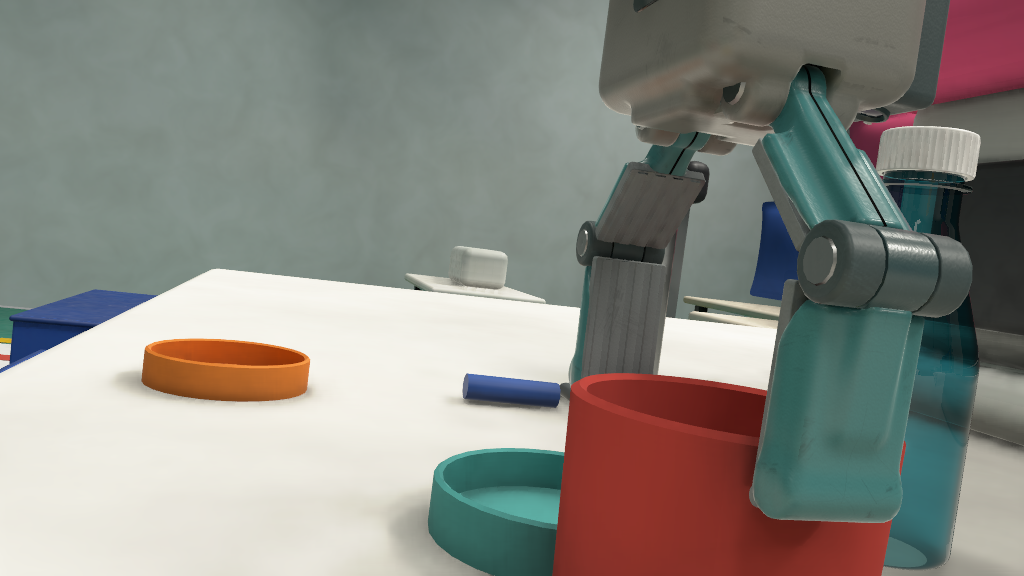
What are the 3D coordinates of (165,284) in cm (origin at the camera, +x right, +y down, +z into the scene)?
(-263.9, -2.7, 600.5)

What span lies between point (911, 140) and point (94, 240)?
6452 millimetres

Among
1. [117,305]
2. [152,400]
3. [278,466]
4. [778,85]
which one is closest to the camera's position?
[778,85]

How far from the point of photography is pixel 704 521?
0.161 meters

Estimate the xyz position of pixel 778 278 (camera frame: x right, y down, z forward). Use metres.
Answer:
(1.714, -0.061, 5.071)

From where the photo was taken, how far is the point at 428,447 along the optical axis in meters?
0.372

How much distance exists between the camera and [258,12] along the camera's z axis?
601.5cm

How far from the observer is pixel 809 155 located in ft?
0.511

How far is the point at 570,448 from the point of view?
191mm

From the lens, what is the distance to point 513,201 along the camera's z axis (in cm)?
663.4

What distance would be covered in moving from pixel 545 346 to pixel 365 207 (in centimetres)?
567.8

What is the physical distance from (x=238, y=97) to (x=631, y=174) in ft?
20.799

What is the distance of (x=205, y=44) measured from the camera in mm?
5940

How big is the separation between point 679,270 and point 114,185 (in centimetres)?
421.7

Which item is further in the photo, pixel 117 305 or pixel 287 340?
pixel 117 305

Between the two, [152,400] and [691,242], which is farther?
[691,242]

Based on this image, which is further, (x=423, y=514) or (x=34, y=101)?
(x=34, y=101)

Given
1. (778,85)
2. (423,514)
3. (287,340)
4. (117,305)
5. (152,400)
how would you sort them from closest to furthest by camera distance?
(778,85) → (423,514) → (152,400) → (287,340) → (117,305)

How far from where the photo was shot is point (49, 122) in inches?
225.23

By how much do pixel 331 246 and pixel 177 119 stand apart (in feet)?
4.827

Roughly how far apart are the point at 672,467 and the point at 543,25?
22.287 feet

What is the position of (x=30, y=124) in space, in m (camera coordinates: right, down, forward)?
(-3.475, -1.180, 5.691)

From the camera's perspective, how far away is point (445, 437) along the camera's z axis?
39.5 cm
